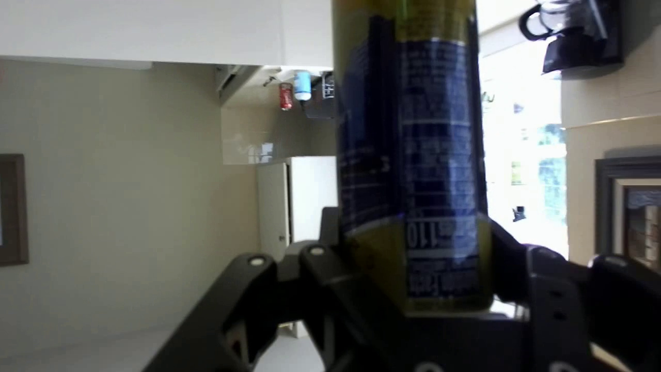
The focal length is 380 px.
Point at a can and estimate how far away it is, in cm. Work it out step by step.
Location: (414, 223)
Endpoints: (337, 160), (482, 153)
Span in pixels = sqrt((482 - 337)**2 + (160 - 153)**2) = 145 px
True span ~ 5.0 cm
Depth = focal length * true span / span in pixels = 380 * 5.0 / 145 = 13.1 cm
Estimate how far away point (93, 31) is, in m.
0.374
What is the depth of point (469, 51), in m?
0.128
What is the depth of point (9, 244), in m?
2.047
